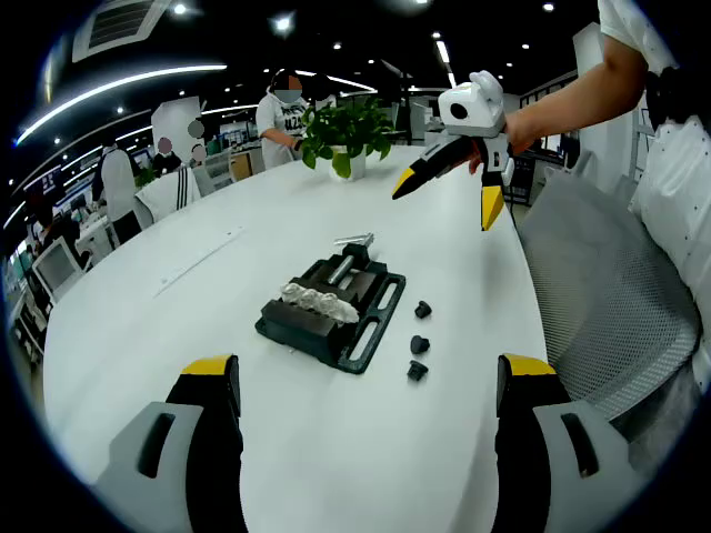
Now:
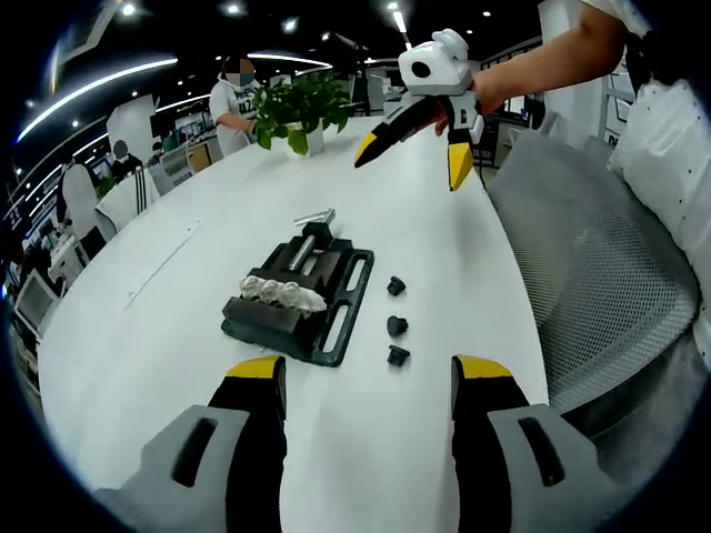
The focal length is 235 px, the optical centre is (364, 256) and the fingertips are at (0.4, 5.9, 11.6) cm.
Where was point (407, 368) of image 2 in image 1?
[424, 382]
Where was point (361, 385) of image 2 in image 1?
[381, 394]
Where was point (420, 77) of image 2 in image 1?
[457, 118]
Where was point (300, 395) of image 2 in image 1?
[325, 397]
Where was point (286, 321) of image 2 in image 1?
[321, 327]
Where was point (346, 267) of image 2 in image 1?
[379, 287]
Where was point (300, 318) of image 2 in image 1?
[334, 326]
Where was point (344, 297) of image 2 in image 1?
[375, 314]
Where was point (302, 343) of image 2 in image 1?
[332, 349]
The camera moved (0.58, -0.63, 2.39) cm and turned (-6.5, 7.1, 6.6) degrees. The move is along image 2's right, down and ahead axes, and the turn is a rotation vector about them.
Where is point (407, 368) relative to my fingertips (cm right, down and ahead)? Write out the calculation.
Match in image 1: (424, 382)
Lens distortion: too large to triangulate
Depth by eye ≈ 17.6 cm
Right of the camera ≈ 3.5 cm
Down from the camera ≈ 9.3 cm
Offset = (right, down, depth) − fingertips = (3.5, 9.3, 17.6) − (0.4, 5.9, 11.6) = (3.1, 3.4, 6.0) cm
Between the fingers? no
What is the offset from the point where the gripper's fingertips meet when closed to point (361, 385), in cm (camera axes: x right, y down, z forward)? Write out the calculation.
Match in image 1: (381, 394)
Lens distortion: too large to triangulate
Depth by eye ≈ 16.7 cm
Right of the camera ≈ -0.2 cm
Down from the camera ≈ 10.3 cm
Offset = (right, down, depth) − fingertips = (-0.2, 10.3, 16.7) − (0.4, 5.9, 11.6) = (-0.6, 4.4, 5.1) cm
Between the fingers? no
